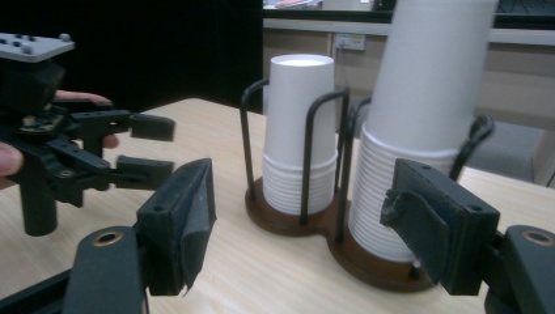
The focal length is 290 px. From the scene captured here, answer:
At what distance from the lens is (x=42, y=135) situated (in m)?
0.198

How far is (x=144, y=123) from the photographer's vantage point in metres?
0.274

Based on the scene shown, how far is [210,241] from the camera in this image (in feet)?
0.877

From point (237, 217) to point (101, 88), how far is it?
94.9cm

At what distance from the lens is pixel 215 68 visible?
1306mm

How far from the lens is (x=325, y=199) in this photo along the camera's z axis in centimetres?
28.1

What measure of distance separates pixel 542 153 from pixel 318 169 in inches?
70.31

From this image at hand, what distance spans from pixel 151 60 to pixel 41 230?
0.995 metres

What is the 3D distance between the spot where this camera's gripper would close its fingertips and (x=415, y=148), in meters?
0.107

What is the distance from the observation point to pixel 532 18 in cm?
79.8

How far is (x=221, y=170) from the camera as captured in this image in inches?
14.98

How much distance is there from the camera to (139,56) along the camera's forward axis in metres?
1.056

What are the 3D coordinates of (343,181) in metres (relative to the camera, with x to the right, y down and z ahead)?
(0.051, 0.019, 0.218)

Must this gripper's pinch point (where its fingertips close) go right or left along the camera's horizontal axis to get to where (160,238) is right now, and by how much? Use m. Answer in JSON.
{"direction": "left", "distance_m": 0.036}

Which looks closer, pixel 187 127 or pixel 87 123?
pixel 87 123

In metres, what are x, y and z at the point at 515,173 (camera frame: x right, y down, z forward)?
(1.235, 0.086, 1.465)

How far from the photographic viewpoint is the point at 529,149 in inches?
65.24

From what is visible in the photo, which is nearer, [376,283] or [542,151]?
[376,283]

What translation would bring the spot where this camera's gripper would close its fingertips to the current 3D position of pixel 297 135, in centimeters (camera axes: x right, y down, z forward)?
(0.9, -2.5, 13.2)

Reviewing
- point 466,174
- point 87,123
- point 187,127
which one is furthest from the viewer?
point 187,127

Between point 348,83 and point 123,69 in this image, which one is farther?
point 348,83

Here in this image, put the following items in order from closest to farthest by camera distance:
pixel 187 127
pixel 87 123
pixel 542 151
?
1. pixel 87 123
2. pixel 187 127
3. pixel 542 151

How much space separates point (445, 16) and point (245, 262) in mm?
224

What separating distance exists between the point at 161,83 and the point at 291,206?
3.476ft

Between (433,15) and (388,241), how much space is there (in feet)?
0.522

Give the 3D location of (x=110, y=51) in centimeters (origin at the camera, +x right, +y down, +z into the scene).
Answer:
(-57.5, -36.4, 97.7)

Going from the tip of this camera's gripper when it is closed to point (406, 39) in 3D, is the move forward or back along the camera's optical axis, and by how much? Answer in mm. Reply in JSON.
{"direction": "forward", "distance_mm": 55}
